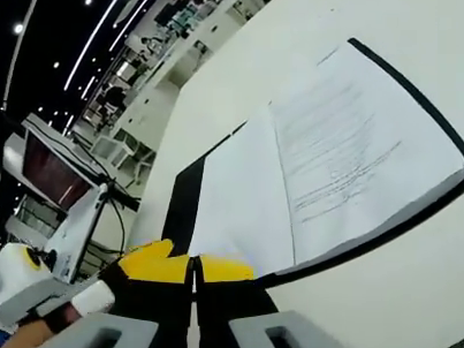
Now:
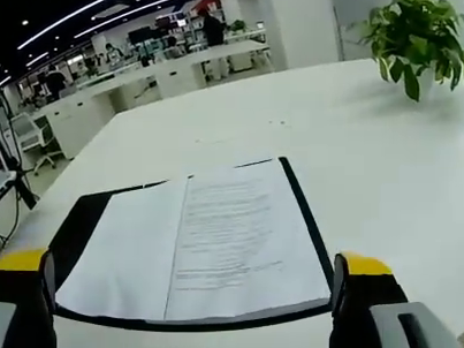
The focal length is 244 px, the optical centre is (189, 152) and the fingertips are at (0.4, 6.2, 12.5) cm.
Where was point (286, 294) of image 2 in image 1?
[421, 179]
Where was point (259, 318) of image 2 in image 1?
[401, 222]
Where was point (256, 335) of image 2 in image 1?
[403, 246]
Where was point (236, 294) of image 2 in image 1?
[365, 202]
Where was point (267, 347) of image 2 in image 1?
[420, 257]
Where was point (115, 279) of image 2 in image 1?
[234, 241]
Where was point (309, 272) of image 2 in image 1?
[434, 141]
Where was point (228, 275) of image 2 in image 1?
[348, 185]
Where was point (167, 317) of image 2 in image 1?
[298, 260]
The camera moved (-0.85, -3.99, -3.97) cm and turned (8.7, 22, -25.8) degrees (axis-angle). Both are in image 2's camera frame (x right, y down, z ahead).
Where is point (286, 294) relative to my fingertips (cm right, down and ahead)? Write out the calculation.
Match in image 1: (421, 179)
Lens distortion: too large to triangulate
Estimated depth ~ 21.4 cm
Right of the camera ~ 10.4 cm
Down from the camera ~ 15.2 cm
Offset = (right, down, depth) - fingertips = (10.4, 15.2, 21.4) - (0.4, 6.2, 12.5) = (10.0, 9.0, 8.9) cm
Between the fingers? no
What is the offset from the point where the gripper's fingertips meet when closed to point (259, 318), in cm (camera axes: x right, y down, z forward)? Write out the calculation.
Match in image 1: (401, 222)
Lens distortion: too large to triangulate
Estimated depth ~ 21.1 cm
Right of the camera ~ 7.6 cm
Down from the camera ~ 18.0 cm
Offset = (right, down, depth) - fingertips = (7.6, 18.0, 21.1) - (0.4, 6.2, 12.5) = (7.2, 11.8, 8.6) cm
Between the fingers? no
